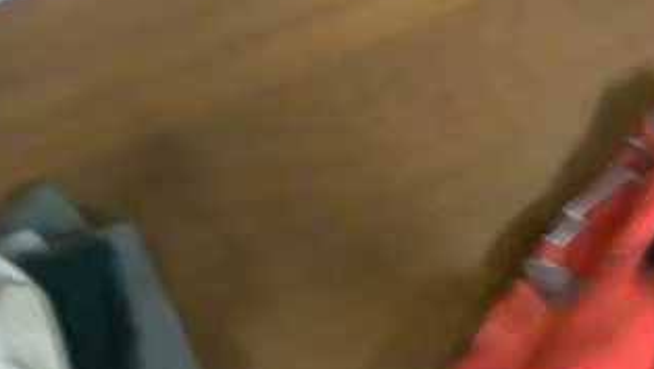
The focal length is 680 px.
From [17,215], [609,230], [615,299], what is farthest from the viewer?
[17,215]

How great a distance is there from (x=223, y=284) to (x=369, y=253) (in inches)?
4.04

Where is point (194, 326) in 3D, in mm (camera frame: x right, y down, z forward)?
(-89, 96, 463)

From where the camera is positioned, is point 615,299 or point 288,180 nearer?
point 615,299

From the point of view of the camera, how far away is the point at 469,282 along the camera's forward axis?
18.19 inches

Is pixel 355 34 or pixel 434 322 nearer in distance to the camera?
pixel 434 322

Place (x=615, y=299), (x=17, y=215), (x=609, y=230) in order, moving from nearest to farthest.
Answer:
1. (x=615, y=299)
2. (x=609, y=230)
3. (x=17, y=215)

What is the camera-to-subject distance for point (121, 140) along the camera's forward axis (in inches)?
19.41

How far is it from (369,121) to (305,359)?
0.563 ft

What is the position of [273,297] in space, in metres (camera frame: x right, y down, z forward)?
(-0.036, 0.077, 0.466)

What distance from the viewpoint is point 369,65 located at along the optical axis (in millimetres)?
497

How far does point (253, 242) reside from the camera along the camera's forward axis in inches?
18.65

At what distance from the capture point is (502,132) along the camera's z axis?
483 millimetres

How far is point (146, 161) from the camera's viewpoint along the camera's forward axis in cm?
48.9

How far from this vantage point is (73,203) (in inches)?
19.05

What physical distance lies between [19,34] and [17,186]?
0.118 m

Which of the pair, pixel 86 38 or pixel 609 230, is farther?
pixel 86 38

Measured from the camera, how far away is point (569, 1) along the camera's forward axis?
1.645ft

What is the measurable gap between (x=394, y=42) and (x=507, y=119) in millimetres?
100

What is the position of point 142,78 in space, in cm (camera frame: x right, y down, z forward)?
(-13.6, -7.8, 50.2)

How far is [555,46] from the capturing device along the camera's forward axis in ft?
1.622

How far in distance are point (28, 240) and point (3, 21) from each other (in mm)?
179

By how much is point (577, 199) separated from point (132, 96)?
0.328 meters
